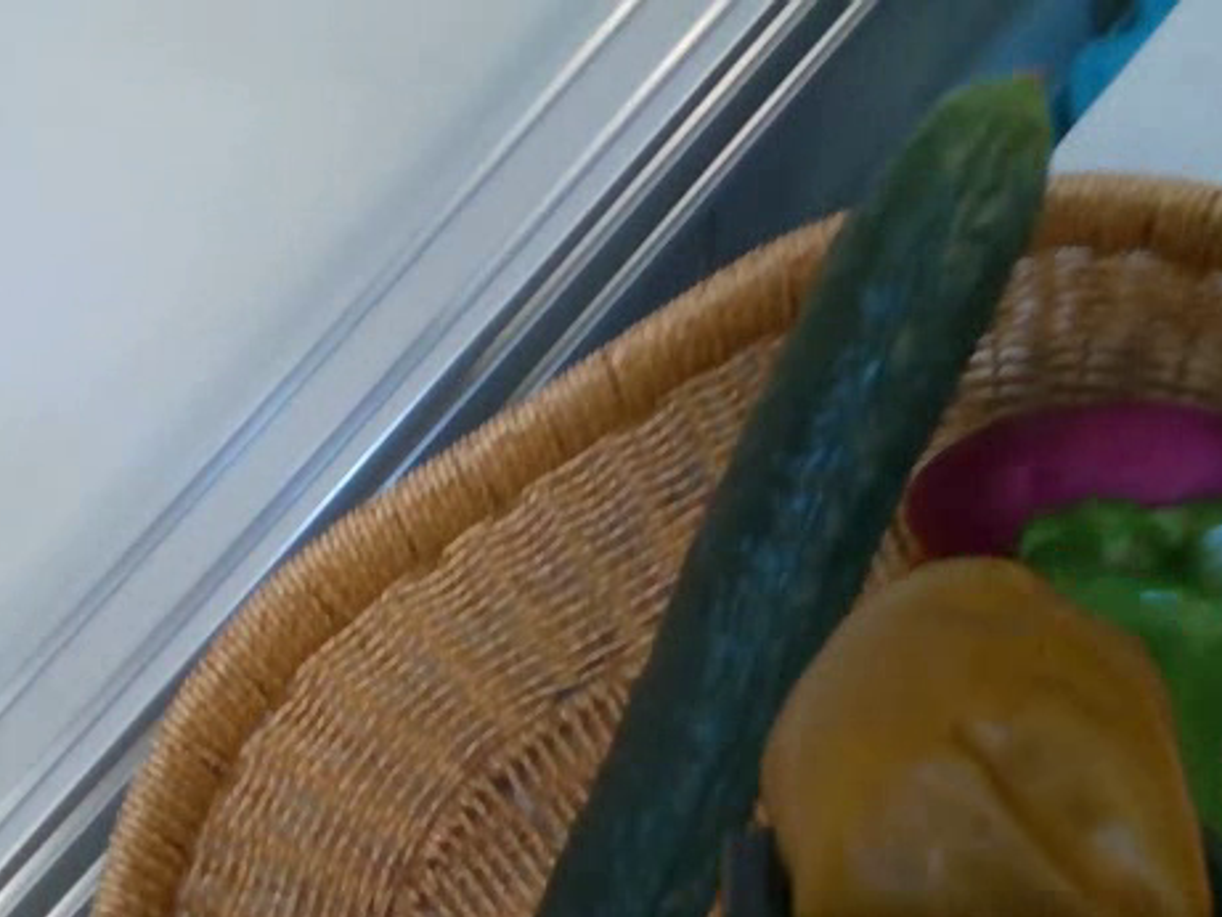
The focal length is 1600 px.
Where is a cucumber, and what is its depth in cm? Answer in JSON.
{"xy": [809, 531], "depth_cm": 34.8}
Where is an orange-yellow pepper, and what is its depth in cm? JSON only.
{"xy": [995, 849], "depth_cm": 15.2}
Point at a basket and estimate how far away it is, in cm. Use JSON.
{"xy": [356, 875], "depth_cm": 43.7}
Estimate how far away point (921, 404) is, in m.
0.367
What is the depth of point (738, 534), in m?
0.350
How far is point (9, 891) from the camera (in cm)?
50.0
